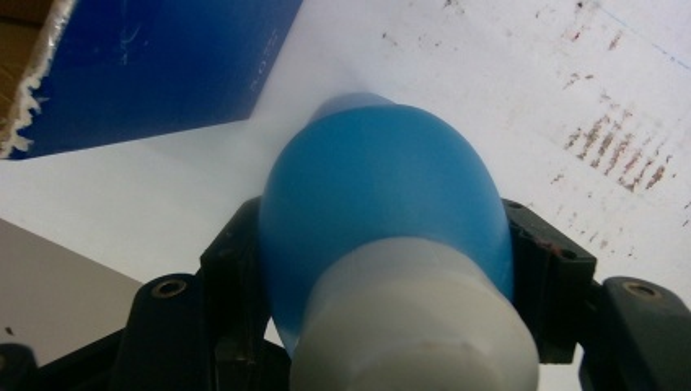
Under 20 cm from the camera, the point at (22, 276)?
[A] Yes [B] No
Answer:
B
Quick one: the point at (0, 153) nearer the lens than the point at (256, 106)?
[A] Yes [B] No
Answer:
A
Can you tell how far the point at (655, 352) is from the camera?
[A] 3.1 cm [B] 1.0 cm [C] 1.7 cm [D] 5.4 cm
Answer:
D
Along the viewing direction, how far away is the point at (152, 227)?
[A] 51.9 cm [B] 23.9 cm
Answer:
B
